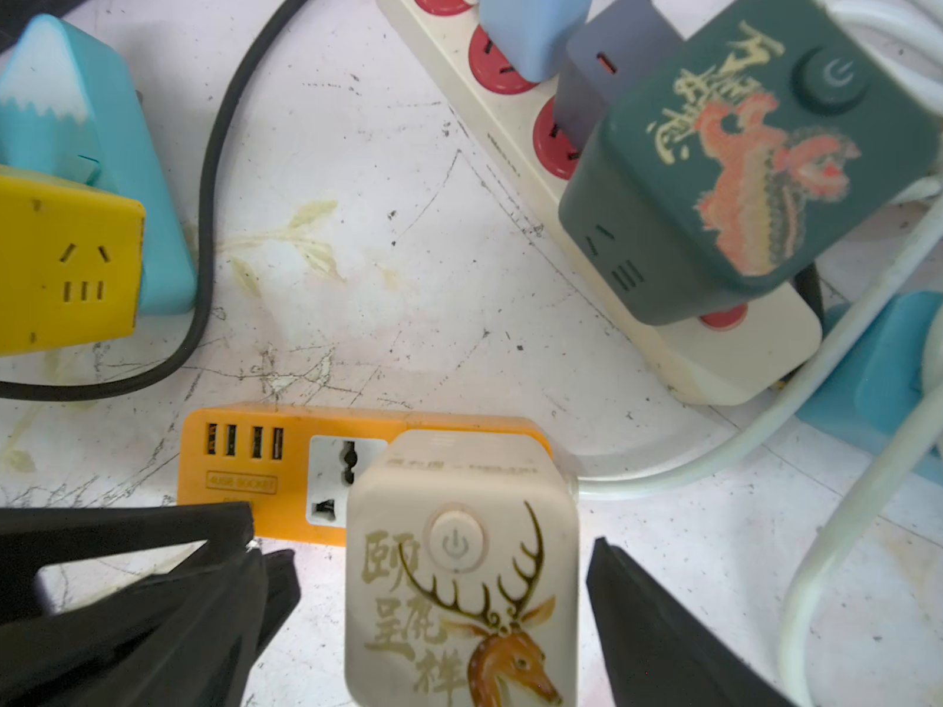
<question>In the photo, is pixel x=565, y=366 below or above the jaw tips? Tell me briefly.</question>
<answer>Pixel x=565, y=366 appears above the jaw tips in the photo.</answer>
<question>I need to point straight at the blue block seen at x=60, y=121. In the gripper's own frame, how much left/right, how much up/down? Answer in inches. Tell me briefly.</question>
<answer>Shift 6.8 in to the left and 3.7 in up.</answer>
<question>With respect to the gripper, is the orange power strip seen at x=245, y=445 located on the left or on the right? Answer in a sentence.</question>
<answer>In the photo, the orange power strip seen at x=245, y=445 is found to the left of the gripper.</answer>
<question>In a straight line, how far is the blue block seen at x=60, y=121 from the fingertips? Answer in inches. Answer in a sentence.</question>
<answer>The blue block seen at x=60, y=121 sits 9.6 in from the gripper's fingertips.</answer>
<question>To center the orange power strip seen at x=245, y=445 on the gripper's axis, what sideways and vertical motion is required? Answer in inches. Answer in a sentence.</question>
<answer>It's 3.1 in to the left and 1.0 in down in the gripper's frame.</answer>
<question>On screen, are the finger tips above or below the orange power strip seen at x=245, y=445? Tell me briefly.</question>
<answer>The finger tips appear below the orange power strip seen at x=245, y=445 in the photo.</answer>
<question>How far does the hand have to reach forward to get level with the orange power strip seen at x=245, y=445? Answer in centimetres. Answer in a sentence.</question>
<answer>The forward distance from the fingertips along the approach axis to the orange power strip seen at x=245, y=445 is 7.2 cm.</answer>
